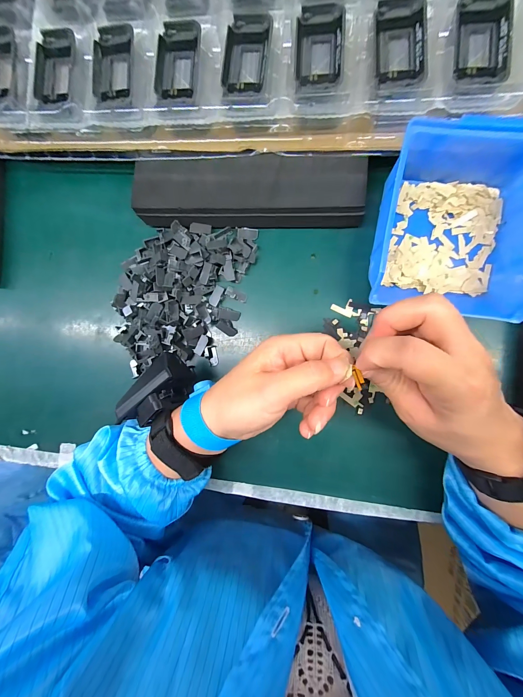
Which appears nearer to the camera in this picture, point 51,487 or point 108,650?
point 108,650

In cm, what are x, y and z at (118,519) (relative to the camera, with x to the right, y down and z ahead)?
(-11.8, 14.2, 21.5)

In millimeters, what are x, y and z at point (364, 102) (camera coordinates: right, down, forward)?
(79, -190, 217)

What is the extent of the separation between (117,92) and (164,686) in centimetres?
42.4

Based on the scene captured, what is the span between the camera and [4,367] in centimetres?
30.6

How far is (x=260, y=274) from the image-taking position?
0.285 m

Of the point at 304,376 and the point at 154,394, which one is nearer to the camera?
the point at 304,376

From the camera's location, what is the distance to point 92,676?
0.437ft

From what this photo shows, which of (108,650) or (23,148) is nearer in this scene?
(108,650)

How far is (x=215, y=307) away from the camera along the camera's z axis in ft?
0.925

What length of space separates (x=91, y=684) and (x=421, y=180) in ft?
1.407

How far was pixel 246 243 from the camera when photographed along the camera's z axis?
27.5 centimetres

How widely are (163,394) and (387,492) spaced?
23.8 centimetres

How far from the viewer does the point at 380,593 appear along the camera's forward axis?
0.201 meters

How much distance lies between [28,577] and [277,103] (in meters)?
0.404

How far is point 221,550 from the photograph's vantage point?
9.19 inches

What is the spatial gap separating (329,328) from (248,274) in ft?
0.337

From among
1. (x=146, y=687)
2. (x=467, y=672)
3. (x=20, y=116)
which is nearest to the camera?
(x=146, y=687)

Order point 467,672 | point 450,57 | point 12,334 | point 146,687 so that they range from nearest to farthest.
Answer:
point 146,687
point 467,672
point 450,57
point 12,334

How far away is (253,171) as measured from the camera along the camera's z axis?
25.4 centimetres

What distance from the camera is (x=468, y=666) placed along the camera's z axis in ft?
0.554

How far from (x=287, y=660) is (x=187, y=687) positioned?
0.058 m

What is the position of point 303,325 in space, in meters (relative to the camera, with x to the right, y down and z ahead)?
(0.042, -0.023, 0.280)
